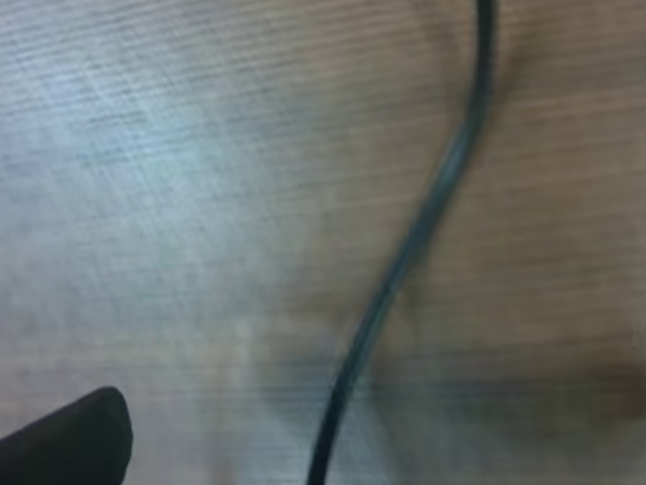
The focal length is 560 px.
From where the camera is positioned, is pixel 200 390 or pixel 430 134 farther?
pixel 200 390

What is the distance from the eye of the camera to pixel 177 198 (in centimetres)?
12.0

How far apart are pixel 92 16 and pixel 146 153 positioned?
30 mm

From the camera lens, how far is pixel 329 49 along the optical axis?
0.343ft

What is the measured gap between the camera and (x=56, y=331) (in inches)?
5.36

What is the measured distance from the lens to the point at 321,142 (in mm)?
108

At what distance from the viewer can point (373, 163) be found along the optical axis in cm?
10.6

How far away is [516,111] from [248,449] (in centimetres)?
8.9

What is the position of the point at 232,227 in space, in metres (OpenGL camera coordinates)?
(-0.018, 0.003, -0.118)

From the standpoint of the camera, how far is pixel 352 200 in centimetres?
10.9

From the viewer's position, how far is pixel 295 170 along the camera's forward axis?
0.365 feet

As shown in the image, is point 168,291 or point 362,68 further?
point 168,291

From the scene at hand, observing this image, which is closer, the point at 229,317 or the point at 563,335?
the point at 563,335

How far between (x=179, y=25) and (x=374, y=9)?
0.040 metres

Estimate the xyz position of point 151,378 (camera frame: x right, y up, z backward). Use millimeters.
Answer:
(-37, -29, -130)

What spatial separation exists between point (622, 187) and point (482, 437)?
0.055m

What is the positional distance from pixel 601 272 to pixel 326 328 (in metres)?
0.054

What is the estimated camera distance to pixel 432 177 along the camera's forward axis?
10.3cm

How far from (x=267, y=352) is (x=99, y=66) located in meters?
0.068

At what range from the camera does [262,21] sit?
4.25 inches

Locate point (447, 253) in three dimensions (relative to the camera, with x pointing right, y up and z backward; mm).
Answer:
(24, -2, -105)
